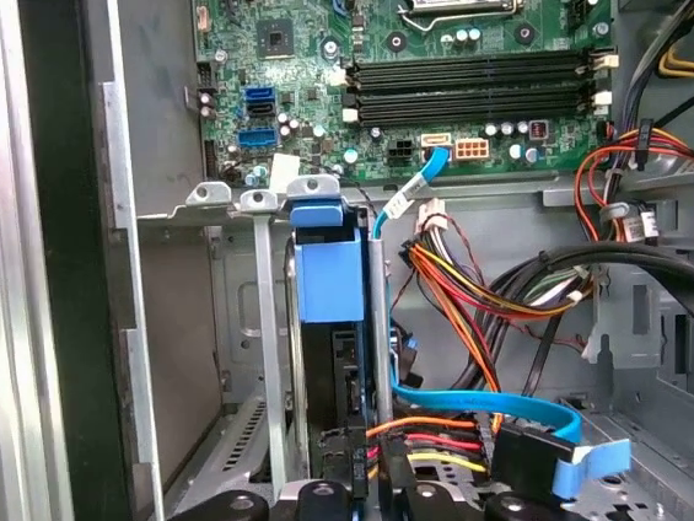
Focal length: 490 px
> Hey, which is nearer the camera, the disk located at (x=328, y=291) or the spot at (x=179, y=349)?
The disk located at (x=328, y=291)
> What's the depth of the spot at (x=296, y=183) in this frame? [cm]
15.8 centimeters
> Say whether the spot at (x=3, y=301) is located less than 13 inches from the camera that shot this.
Yep
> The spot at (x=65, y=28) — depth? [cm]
14.1 centimeters
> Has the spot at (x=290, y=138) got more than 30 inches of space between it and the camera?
Nope
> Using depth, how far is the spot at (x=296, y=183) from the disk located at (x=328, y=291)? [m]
0.037 meters
